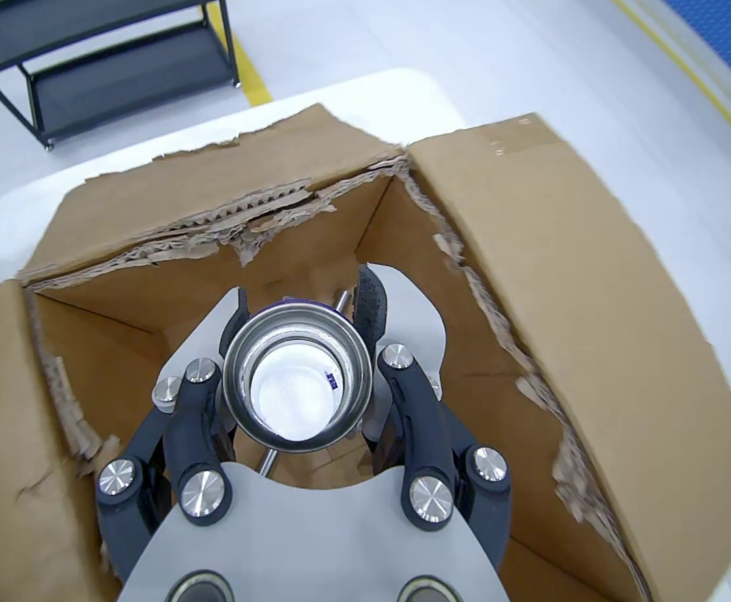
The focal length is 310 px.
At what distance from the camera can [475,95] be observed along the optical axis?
1379mm

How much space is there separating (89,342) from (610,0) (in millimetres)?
3058

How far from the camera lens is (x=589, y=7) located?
1750mm

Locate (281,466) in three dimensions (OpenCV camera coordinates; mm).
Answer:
(-75, 146, 270)

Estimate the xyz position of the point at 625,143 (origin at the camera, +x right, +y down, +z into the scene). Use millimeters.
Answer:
(1210, -724, 1465)

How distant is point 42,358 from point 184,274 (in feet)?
0.276

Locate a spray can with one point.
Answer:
[294, 386]

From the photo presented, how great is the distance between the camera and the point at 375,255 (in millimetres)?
283

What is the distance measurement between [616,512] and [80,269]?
299mm

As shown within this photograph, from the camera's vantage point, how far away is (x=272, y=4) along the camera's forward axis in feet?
4.402

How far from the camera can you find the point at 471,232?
0.591ft

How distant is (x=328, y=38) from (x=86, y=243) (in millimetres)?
1662

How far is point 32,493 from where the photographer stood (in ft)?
0.376

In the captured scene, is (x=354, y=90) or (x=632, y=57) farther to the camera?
(x=632, y=57)

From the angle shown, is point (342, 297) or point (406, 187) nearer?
point (406, 187)

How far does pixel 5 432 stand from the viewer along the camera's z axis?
11.7 cm

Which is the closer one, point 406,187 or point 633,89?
point 406,187

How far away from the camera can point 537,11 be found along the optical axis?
1641mm
